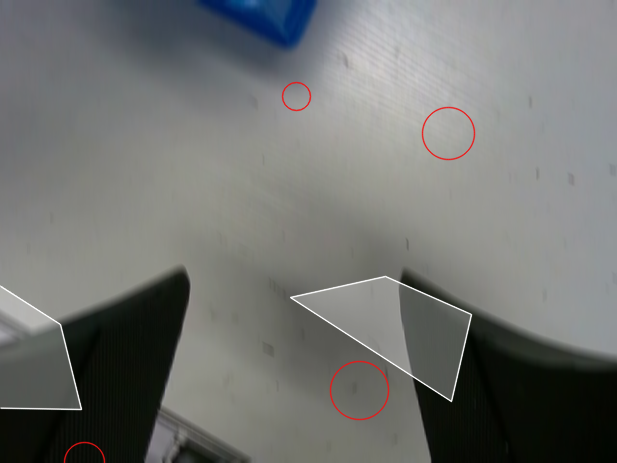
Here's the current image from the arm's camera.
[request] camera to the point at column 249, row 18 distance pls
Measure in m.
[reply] 0.199 m
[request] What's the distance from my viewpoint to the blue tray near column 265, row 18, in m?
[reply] 0.188 m
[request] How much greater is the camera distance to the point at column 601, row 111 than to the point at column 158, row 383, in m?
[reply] 0.090 m
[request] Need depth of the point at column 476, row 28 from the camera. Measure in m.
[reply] 0.210 m
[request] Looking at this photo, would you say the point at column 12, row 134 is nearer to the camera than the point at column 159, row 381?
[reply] no
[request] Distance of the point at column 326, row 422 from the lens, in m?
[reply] 0.283 m
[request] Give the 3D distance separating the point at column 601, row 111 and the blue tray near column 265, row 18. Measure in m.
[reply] 0.191 m
